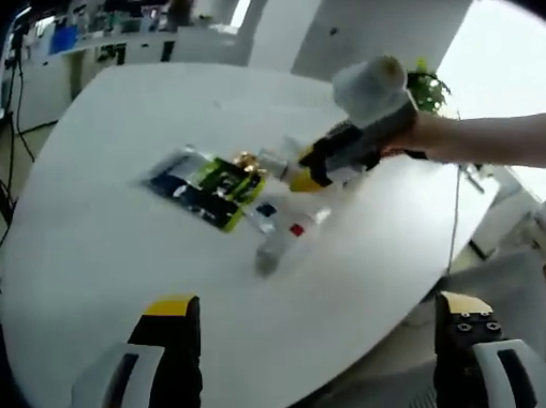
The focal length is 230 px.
For this image, determine the depth of point (170, 69). Answer: 28.7in
In three-dimensional space, how far apart are point (383, 30) and point (452, 47)? Answer: 35.0in
Depth to point (452, 47), please. Answer: 52.9in
